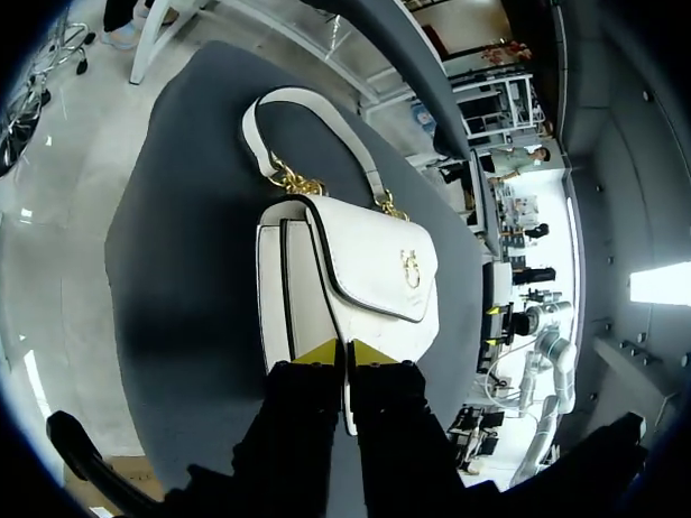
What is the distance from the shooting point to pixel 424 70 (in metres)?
0.683

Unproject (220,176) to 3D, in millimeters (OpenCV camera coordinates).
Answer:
(-85, -56, 138)

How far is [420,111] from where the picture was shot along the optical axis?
2523 millimetres

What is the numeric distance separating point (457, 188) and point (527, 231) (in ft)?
6.222

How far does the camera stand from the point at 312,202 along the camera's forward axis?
0.120 metres

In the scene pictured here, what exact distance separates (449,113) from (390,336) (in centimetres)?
109.8

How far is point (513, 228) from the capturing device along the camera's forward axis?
170.36 inches

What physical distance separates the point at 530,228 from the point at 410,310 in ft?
18.703

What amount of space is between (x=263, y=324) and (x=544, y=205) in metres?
5.987

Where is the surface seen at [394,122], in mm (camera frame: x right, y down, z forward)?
(533, -1482, 2247)

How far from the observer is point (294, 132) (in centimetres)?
19.0

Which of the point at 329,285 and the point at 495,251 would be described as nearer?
the point at 329,285

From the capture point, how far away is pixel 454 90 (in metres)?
2.111

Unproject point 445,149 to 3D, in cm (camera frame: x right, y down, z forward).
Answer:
(55.9, -60.7, 113.8)

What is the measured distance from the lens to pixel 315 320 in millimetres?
131

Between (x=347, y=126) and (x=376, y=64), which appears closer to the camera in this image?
(x=347, y=126)

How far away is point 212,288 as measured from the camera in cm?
13.2

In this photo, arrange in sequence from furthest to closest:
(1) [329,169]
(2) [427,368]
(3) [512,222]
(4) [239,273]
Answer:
1. (3) [512,222]
2. (2) [427,368]
3. (1) [329,169]
4. (4) [239,273]

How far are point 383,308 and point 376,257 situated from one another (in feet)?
0.104

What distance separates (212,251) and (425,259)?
0.167 meters

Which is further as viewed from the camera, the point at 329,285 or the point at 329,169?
the point at 329,169

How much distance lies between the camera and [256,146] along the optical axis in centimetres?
14.6

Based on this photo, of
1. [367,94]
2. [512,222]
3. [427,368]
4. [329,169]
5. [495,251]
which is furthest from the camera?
[512,222]
